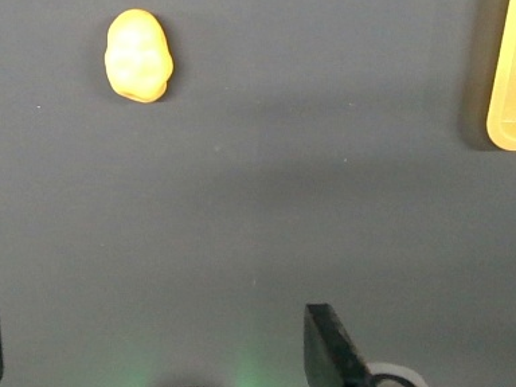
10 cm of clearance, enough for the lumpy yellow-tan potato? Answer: yes
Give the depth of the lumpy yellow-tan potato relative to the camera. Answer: approx. 51.0 cm
